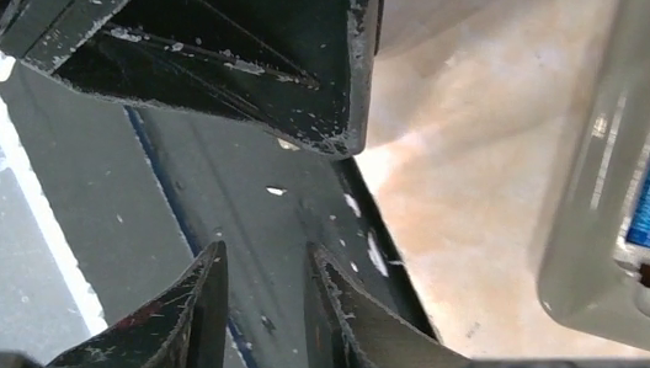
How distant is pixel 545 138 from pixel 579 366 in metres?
0.125

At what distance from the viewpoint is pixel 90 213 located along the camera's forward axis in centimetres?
19.7

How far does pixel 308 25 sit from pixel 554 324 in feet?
0.386

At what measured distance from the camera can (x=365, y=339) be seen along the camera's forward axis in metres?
0.084

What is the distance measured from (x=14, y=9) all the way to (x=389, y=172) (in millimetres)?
113

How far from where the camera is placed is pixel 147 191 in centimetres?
18.7

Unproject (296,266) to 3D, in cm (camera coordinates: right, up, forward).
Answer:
(-1.0, -2.8, 18.1)

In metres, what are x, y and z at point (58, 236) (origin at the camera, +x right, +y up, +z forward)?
(-0.107, -0.021, 0.205)

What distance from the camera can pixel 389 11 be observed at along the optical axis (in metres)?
0.156

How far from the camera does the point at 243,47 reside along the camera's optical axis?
10.1cm

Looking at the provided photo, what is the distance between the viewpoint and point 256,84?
11.6 cm

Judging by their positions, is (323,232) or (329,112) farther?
(323,232)

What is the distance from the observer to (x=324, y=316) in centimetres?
9.3

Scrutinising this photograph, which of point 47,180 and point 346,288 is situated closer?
point 346,288

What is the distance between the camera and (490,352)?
0.168 meters

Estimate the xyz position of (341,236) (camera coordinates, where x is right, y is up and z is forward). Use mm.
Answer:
(5, -17, 174)

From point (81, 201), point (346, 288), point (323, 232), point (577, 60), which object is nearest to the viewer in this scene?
point (346, 288)

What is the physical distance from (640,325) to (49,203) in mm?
199

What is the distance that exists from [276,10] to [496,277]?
4.27 inches

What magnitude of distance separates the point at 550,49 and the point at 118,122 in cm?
14.0

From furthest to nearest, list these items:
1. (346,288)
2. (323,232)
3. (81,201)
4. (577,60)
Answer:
(81,201) → (323,232) → (577,60) → (346,288)

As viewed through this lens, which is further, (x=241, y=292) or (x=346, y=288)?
(x=241, y=292)

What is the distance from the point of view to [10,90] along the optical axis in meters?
0.197
